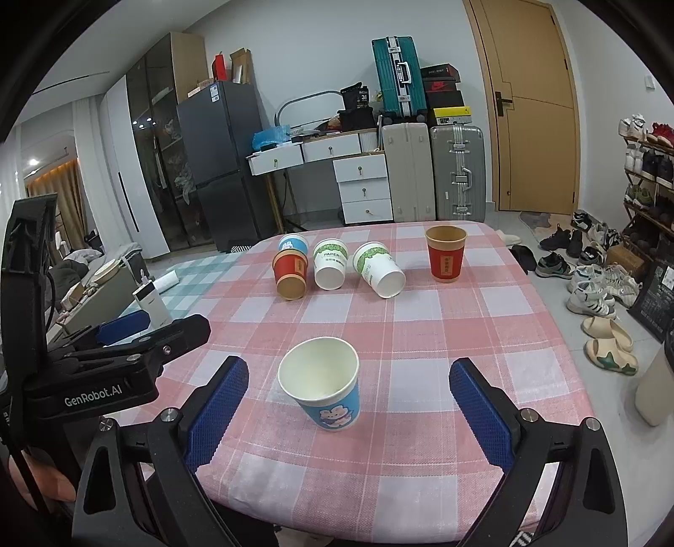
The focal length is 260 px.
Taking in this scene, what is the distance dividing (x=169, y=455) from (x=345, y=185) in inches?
73.86

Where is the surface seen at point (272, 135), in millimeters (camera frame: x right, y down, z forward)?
(-622, -1277, 1808)

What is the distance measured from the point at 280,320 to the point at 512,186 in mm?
2505

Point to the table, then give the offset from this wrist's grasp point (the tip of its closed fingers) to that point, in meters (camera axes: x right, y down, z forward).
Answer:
(442, 320), offset (0.138, 0.010, 0.224)

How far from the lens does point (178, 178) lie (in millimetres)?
2011

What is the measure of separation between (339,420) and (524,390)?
0.686ft

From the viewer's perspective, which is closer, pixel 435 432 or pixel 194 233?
pixel 435 432

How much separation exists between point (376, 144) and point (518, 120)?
1.47m

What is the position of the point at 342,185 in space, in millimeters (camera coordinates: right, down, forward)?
(-31, -743, 1755)

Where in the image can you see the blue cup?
(327,389)

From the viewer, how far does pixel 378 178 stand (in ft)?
5.49

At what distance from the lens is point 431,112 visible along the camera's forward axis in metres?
1.44

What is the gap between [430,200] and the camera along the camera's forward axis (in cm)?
167.6

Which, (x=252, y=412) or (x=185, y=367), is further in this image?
(x=185, y=367)

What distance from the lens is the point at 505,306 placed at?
34.4 cm

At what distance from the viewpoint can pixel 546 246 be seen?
137.9 centimetres

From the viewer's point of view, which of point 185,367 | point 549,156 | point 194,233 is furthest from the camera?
point 194,233

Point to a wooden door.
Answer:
(535,110)

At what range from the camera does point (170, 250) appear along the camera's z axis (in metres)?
2.53

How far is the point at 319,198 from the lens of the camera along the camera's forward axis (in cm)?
229.9
